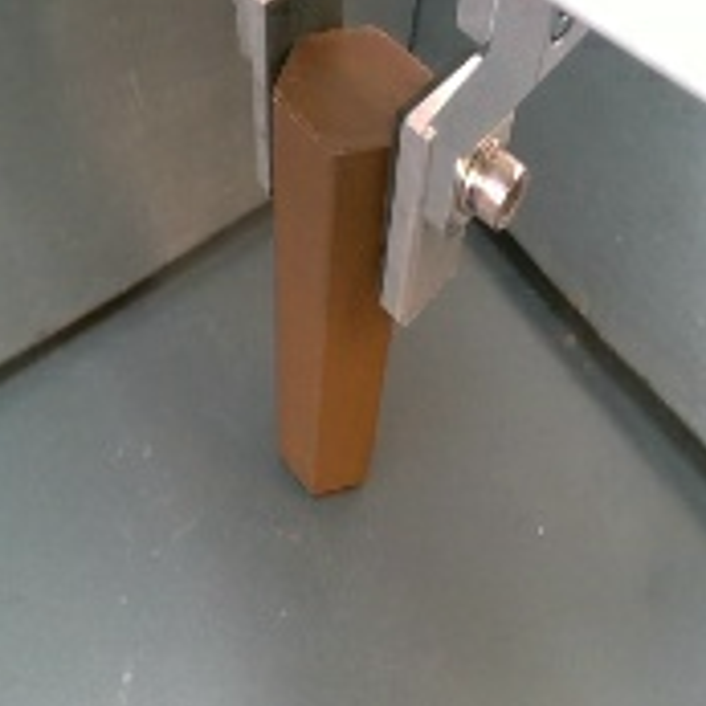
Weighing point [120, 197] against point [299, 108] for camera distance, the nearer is point [299, 108].
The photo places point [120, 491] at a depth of 19.4 cm.
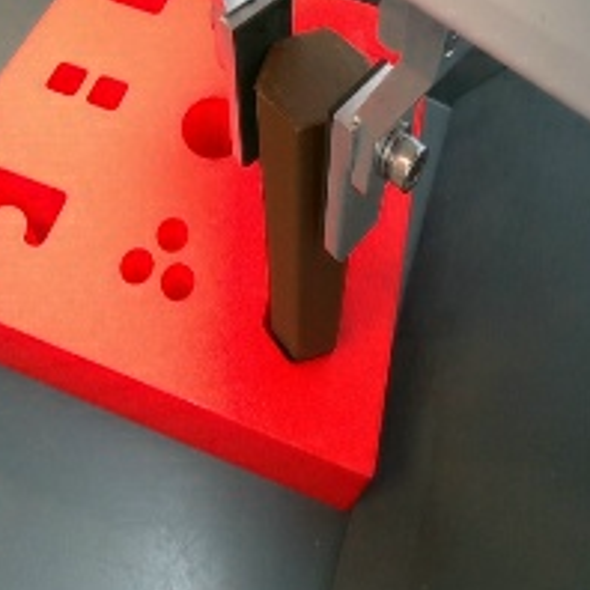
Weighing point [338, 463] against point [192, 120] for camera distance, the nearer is point [338, 463].
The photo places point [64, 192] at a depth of 22.6 cm.
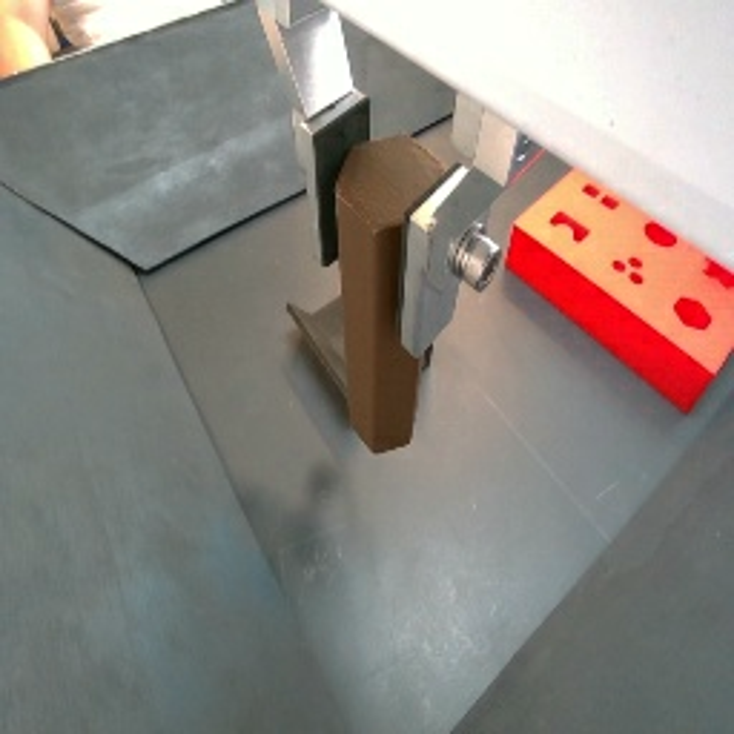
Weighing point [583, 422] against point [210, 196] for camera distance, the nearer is point [583, 422].
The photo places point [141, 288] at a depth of 55.3 cm.
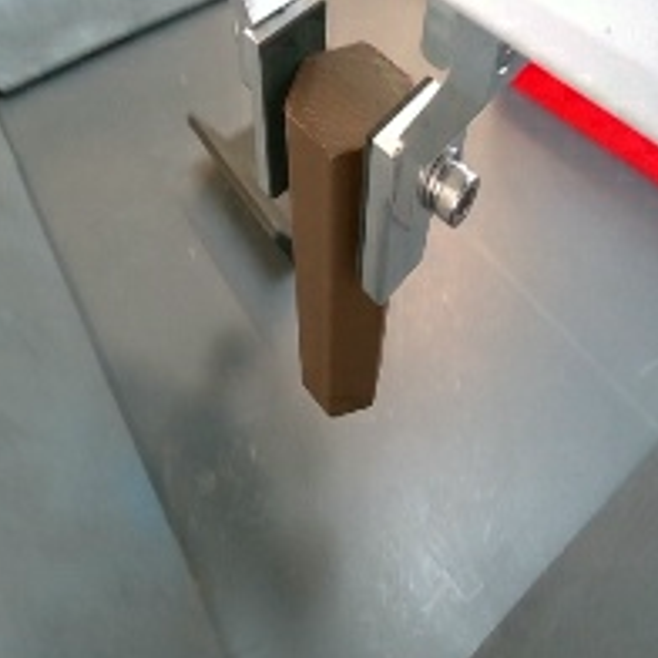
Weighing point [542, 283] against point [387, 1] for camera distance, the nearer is point [542, 283].
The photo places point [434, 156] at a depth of 11.0 cm.
